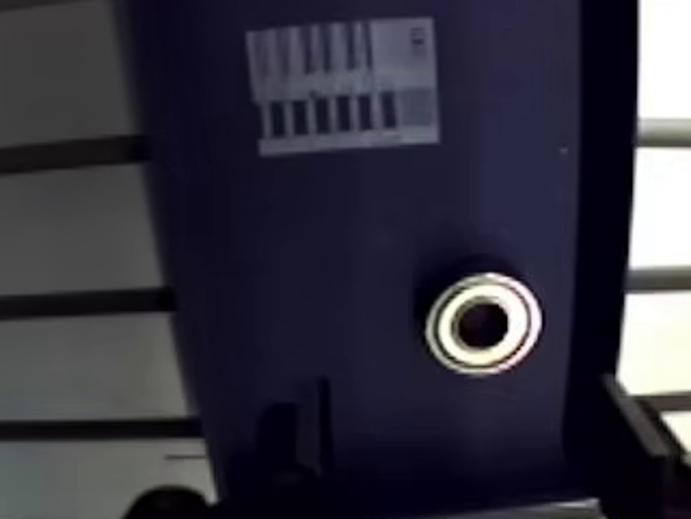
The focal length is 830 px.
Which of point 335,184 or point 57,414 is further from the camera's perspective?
point 57,414

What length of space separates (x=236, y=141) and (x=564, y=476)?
0.157m

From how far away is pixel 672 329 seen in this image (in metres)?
0.268

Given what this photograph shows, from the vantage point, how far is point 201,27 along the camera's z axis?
215 millimetres

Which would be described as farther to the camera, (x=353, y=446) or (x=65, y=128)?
(x=353, y=446)

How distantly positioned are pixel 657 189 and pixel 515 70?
0.207ft

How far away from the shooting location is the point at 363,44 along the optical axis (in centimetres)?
21.9

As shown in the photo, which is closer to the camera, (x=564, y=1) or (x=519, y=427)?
(x=564, y=1)

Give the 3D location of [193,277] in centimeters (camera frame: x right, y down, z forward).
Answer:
(-4.5, 0.5, 24.1)

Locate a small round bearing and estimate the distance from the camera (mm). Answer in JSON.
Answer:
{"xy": [482, 321], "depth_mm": 253}

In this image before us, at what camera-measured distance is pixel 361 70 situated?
22.2cm

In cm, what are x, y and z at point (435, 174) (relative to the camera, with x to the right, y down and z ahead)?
(2.5, -2.4, 23.5)

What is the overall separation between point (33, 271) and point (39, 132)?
1.82 inches

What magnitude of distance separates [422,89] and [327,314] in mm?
74

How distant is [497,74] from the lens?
224 millimetres

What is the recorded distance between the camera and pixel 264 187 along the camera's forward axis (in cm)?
23.5

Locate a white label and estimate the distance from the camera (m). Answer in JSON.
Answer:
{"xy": [342, 87], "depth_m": 0.223}

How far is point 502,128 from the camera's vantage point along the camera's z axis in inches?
9.07

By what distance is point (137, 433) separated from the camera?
0.918ft
